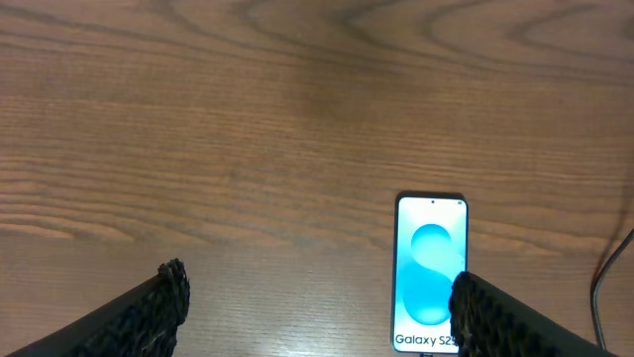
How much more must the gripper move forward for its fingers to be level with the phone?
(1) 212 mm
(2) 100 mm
1
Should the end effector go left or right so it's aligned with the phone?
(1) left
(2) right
2
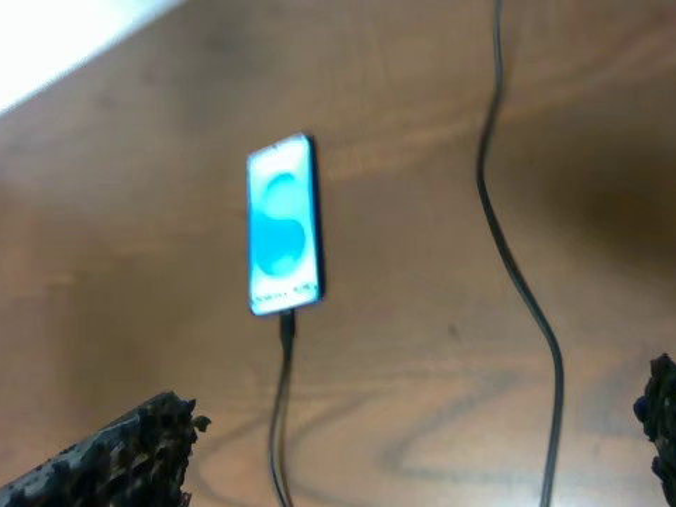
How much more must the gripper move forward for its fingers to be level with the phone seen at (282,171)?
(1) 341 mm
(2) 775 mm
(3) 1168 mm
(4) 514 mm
1
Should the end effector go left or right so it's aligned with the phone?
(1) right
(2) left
2
